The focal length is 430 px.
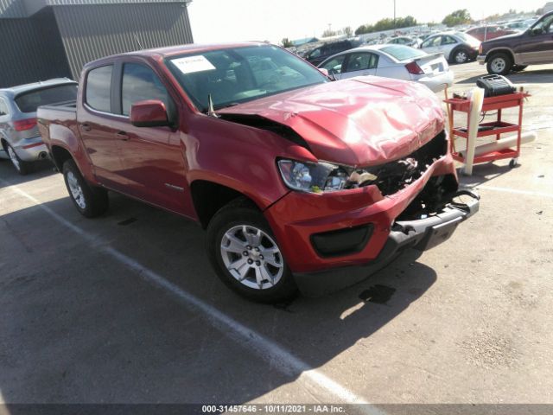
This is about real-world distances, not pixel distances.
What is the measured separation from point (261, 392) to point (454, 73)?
58.3ft

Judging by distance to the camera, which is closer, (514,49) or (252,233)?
(252,233)

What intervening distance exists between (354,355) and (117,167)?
3.19 m

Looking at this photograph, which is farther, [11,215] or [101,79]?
[11,215]

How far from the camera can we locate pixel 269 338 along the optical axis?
118 inches

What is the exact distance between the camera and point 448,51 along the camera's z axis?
21.2 m

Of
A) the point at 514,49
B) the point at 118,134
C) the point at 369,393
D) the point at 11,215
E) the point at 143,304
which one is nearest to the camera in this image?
the point at 369,393

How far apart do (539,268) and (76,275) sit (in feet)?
13.7

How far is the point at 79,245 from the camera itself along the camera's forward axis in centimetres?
509

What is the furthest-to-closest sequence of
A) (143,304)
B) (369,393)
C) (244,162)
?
(143,304) → (244,162) → (369,393)

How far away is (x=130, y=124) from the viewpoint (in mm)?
4160

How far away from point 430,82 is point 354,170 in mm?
7724

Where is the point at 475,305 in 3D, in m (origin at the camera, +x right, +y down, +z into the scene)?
(1.39, 0.68, 3.03)

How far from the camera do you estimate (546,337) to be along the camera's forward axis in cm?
263

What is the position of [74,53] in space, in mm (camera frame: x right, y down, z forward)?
(-9066, -6931, 19484)

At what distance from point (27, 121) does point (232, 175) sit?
745cm

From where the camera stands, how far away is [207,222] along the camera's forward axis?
3.73m

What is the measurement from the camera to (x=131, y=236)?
17.0ft

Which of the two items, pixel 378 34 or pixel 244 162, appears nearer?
pixel 244 162

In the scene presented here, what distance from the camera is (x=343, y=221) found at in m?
2.70

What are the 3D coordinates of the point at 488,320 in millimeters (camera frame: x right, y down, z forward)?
(1402, 745, 2865)

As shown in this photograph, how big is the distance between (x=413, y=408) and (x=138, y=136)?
3153 millimetres

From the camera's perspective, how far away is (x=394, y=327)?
2.93 m
